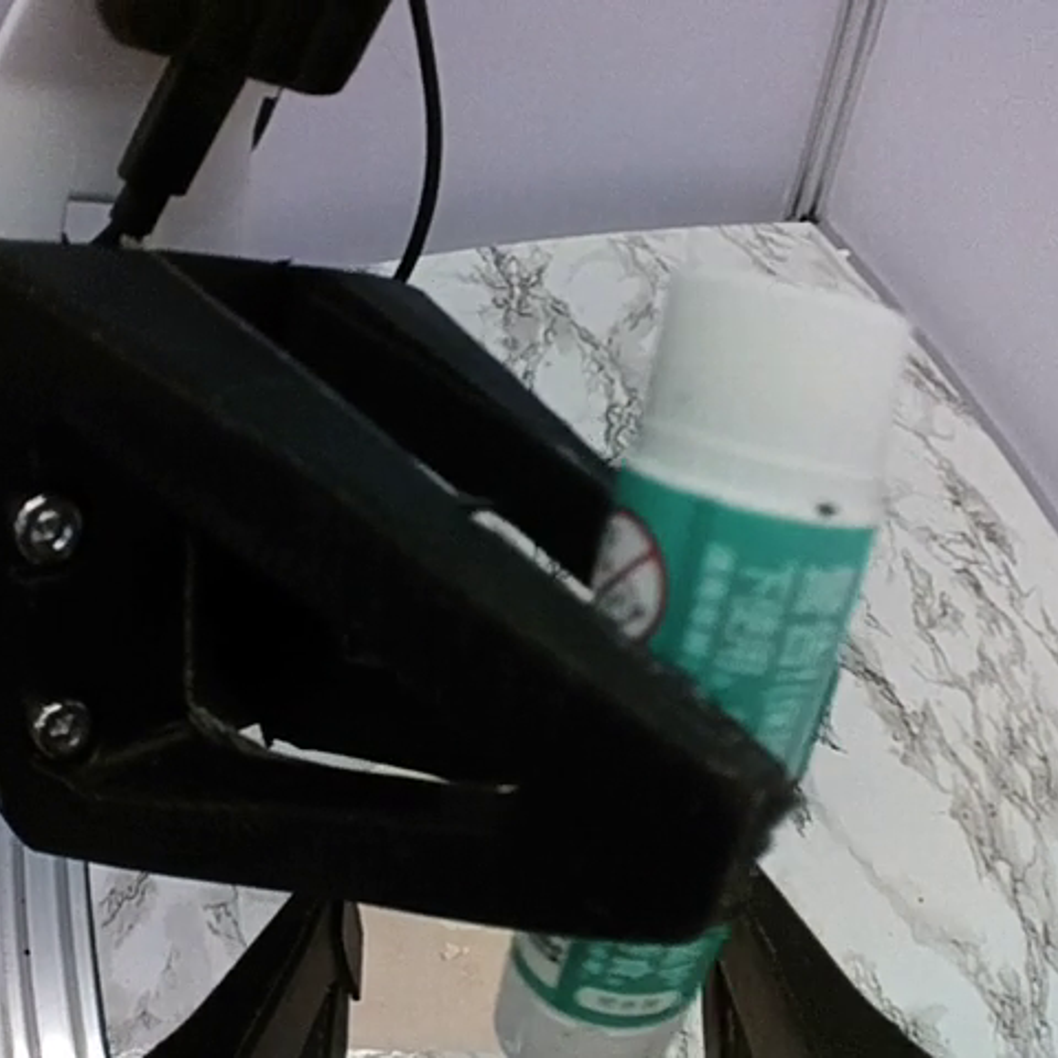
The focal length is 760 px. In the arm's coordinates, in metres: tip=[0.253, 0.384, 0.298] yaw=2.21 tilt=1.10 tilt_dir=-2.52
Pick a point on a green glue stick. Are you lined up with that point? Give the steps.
Green glue stick: at (748, 505)
Going straight down, the gripper lands at: (510, 909)
Offset right in the image ≈ 0.012 m
Offset up in the image ≈ 0.012 m
Image right, in the arm's axes = (cos(yaw), sin(yaw)) = (cos(2.21), sin(2.21)) = (-0.597, 0.803)
Image up, in the arm's axes = (-sin(yaw), cos(yaw)) = (-0.803, -0.597)
Move = offset right × image right + offset up × image up = 0.012 × (-0.597, 0.803) + 0.012 × (-0.803, -0.597) = (-0.017, 0.002) m
New position = tip + move = (0.253, 0.384) + (-0.017, 0.002) = (0.236, 0.386) m
Distance to move = √((-0.017)² + 0.002²) = 0.017 m
Lined up (within 0.02 m)? 0.017 < 0.02, so yes
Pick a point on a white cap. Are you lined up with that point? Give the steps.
White cap: at (776, 373)
Going straight down, the gripper lands at: (510, 909)
Offset right in the image ≈ 0.013 m
Offset up in the image ≈ 0.018 m
Image right, in the arm's axes = (cos(yaw), sin(yaw)) = (cos(2.21), sin(2.21)) = (-0.597, 0.803)
Image up, in the arm's axes = (-sin(yaw), cos(yaw)) = (-0.803, -0.597)
Move = offset right × image right + offset up × image up = 0.013 × (-0.597, 0.803) + 0.018 × (-0.803, -0.597) = (-0.022, 0.000) m
New position = tip + move = (0.253, 0.384) + (-0.022, 0.000) = (0.231, 0.384) m
Distance to move = √((-0.022)² + 0.000²) = 0.022 m
Lined up (within 0.02 m)? 0.022 ≥ 0.02, so no
